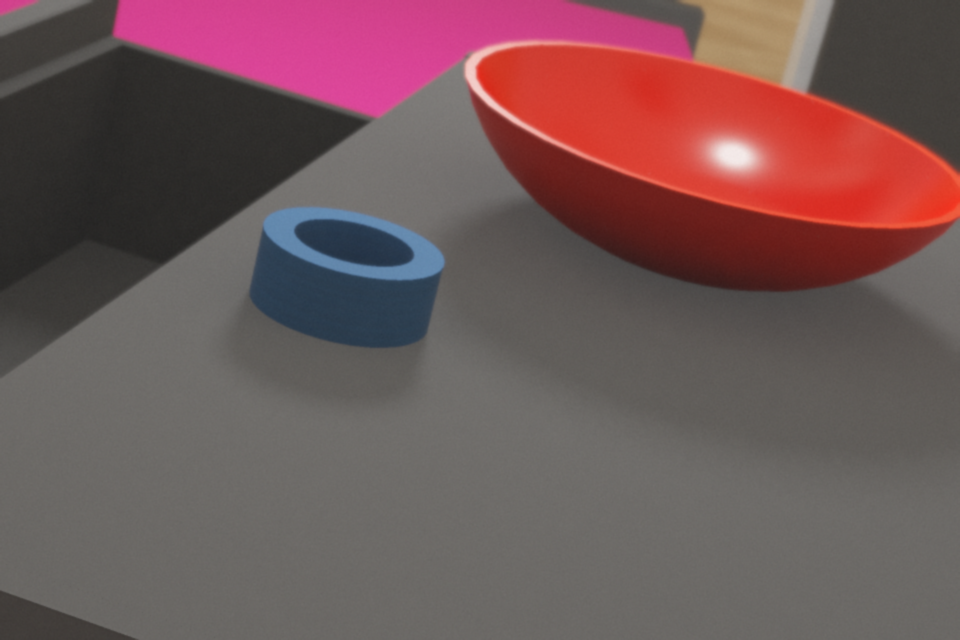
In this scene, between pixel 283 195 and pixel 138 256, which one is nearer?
pixel 283 195

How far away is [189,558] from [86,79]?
44.7 cm

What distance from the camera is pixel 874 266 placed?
67.3 centimetres

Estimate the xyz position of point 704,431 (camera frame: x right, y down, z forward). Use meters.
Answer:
(0.057, 0.028, 0.584)

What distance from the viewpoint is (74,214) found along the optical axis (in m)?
0.91

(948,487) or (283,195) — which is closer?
(948,487)

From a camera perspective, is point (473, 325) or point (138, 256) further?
point (138, 256)

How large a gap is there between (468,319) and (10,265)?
0.29 metres

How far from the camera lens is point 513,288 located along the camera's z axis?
0.65m

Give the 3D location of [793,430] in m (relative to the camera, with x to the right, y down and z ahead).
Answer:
(0.082, 0.029, 0.600)

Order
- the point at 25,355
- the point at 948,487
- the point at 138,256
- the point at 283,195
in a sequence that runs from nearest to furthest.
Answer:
the point at 948,487
the point at 283,195
the point at 25,355
the point at 138,256

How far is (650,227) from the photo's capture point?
0.65 meters

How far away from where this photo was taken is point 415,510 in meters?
0.50

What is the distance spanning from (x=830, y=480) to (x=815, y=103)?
9.15 inches

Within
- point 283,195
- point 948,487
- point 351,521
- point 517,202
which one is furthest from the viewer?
point 517,202

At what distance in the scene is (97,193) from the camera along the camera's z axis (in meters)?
0.92

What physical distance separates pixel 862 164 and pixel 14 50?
30.2 centimetres

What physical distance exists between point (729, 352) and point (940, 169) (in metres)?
0.13

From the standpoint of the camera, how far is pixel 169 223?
91.5cm

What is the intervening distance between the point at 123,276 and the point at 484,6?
3.902 feet

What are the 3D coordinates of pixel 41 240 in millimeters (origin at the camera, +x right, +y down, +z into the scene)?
(-168, -30, 880)

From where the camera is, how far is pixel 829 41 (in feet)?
10.92

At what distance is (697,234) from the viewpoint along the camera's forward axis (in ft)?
2.12
